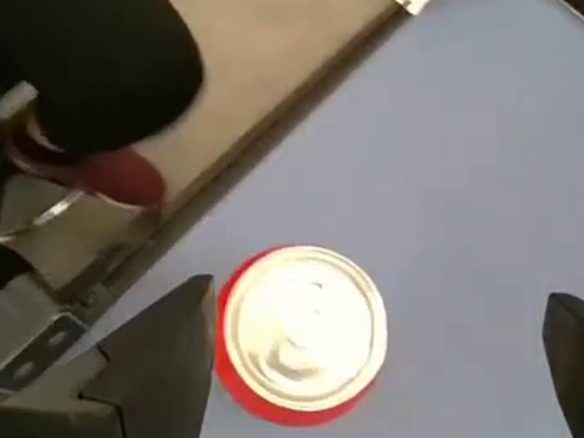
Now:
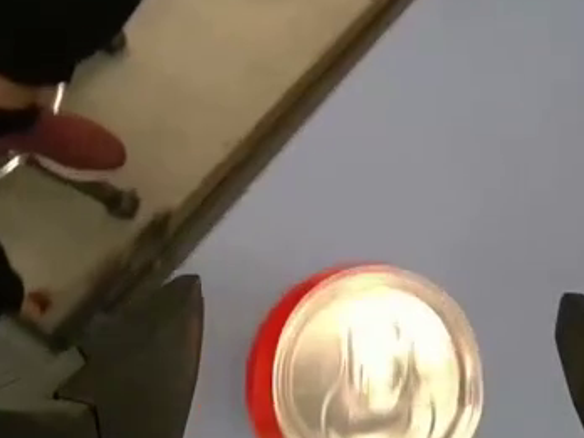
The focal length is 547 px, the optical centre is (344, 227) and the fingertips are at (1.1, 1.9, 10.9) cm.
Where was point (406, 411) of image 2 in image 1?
[328, 352]
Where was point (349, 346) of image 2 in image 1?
[283, 305]
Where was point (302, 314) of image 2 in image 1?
[250, 279]
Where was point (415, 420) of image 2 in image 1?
[335, 357]
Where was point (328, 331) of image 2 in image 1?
[266, 294]
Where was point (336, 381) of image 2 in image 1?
[274, 331]
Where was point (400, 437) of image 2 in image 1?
[324, 369]
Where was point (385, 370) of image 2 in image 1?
[311, 323]
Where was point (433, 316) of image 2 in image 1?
[348, 282]
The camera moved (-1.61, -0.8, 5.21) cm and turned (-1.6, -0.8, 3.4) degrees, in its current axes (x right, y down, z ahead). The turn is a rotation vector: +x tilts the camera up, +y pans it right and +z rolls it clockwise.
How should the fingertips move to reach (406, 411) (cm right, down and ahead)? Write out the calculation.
Same point in image 1: (328, 352)
Lens distortion: small
Without the rotation = (328, 352) rotated by (1.6, 0.8, -3.4) degrees = (343, 337)
Disparity in y = 337 - 411 = -74 px
Pixels from centre = 337 - 227 = 110 px
Depth = (focal length * move down - pixels from centre * move ahead) / disparity = (547 * (-0.8) - 110 * 5.21) / (-74) = (-437.6 - 573.1) / (-74) = -1010.7 / (-74) = 13.7 cm
Right of the camera = (x - centre x) * depth / focal length = (406 - 344) * 13.7 / 547 = 1.6 cm
Down from the camera = (y - centre y) * depth / focal length = (411 - 227) * 13.7 / 547 = 4.6 cm
Offset = (right, down, depth) - fingertips = (1.6, 4.6, 13.7) - (1.1, 1.9, 10.9) = (0.5, 2.7, 2.8) cm
Between the fingers? no
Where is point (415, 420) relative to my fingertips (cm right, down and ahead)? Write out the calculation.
Same point in image 1: (335, 357)
Lens distortion: small
Without the rotation = (335, 357) rotated by (1.6, 0.8, -3.4) degrees = (350, 341)
Disparity in y = 341 - 420 = -79 px
Pixels from centre = 341 - 227 = 114 px
Depth = (focal length * move down - pixels from centre * move ahead) / disparity = (547 * (-0.8) - 114 * 5.21) / (-79) = (-437.6 - 593.94) / (-79) = -1031.54 / (-79) = 13.1 cm
Right of the camera = (x - centre x) * depth / focal length = (415 - 344) * 13.1 / 547 = 1.7 cm
Down from the camera = (y - centre y) * depth / focal length = (420 - 227) * 13.1 / 547 = 4.6 cm
Offset = (right, down, depth) - fingertips = (1.7, 4.6, 13.1) - (1.1, 1.9, 10.9) = (0.6, 2.7, 2.2) cm
Between the fingers? no
